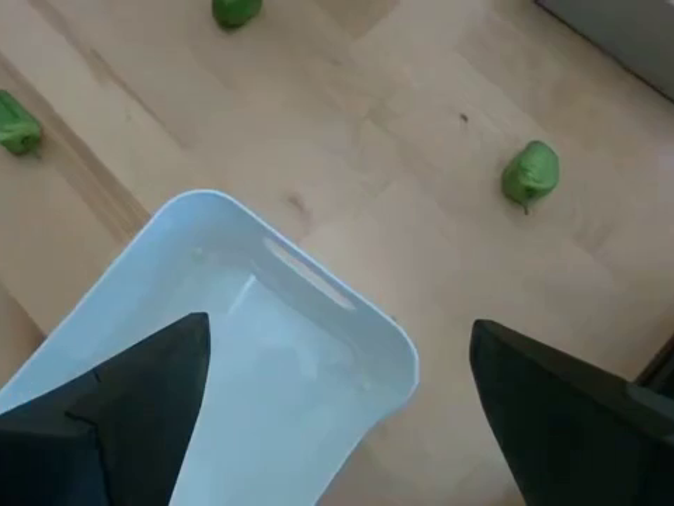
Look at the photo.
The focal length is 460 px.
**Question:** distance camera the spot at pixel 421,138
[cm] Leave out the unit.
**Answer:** 31.5

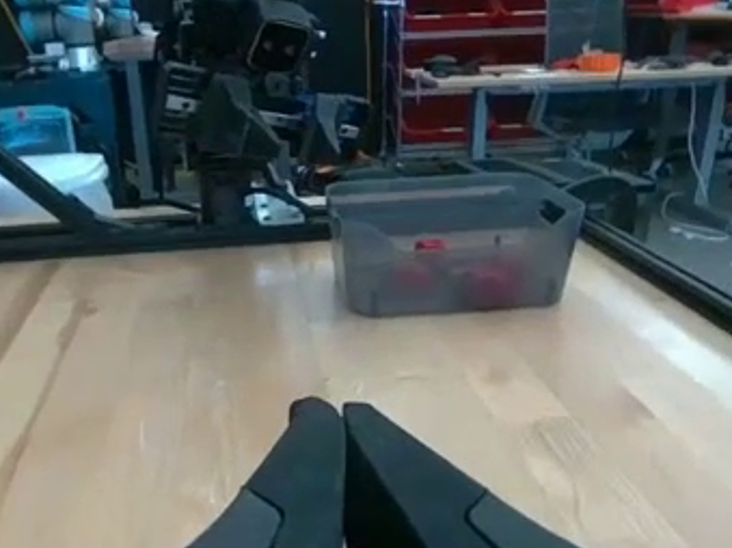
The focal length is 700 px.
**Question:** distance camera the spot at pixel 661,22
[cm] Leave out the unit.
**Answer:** 359.3

